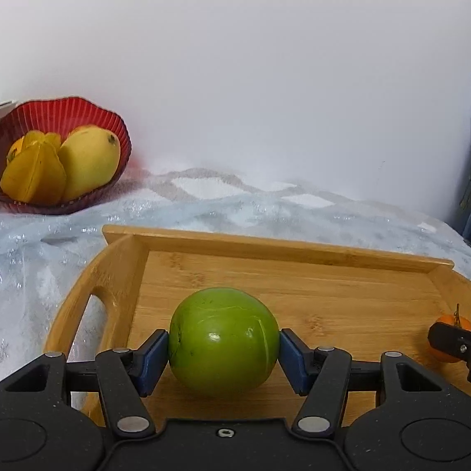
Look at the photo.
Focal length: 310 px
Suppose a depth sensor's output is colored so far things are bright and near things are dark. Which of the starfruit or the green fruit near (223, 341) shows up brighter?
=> the starfruit
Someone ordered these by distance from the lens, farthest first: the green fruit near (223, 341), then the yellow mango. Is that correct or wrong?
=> wrong
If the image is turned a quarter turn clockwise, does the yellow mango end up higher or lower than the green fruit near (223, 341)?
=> higher
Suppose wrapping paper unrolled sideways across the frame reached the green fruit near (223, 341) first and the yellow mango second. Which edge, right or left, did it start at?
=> right
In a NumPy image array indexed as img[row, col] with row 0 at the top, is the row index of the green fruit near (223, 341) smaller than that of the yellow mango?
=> no
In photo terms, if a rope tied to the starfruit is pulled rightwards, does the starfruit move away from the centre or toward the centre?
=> toward the centre
